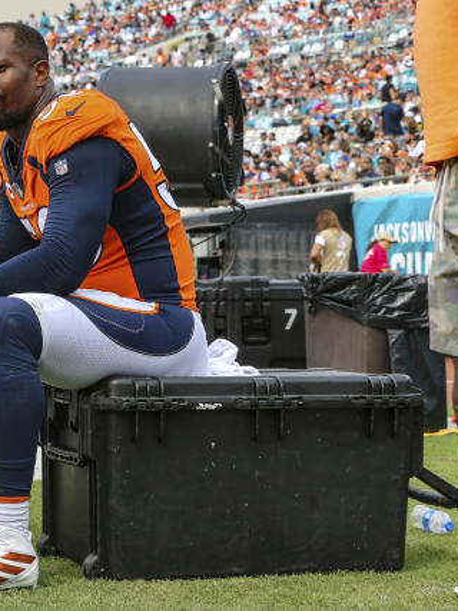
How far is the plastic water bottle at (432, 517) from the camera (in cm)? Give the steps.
Edge pixels: (410, 514), (454, 527)
Physical span ≈ 15.0 cm
Apparent span = √((454 − 410)² + (527 − 514)²) = 46 px
Focal length ≈ 1230 px
Depth = focal length × physical span / apparent span = 1230 × 15.0 / 46 = 401.1 cm
